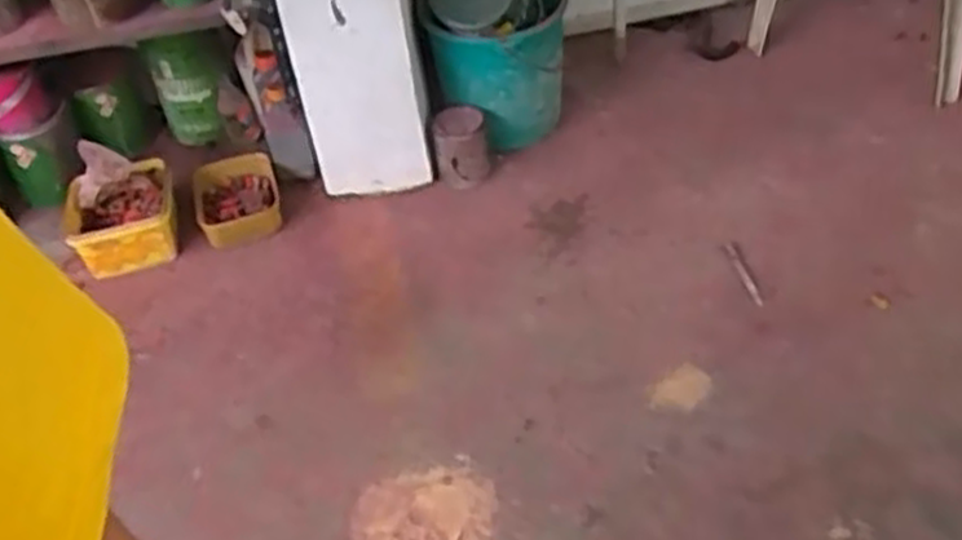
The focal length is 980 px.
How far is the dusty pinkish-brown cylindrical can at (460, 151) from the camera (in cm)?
191.7
